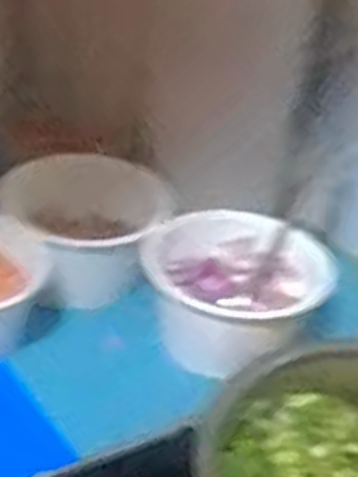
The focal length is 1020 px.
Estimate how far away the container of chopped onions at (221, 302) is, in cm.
99.7
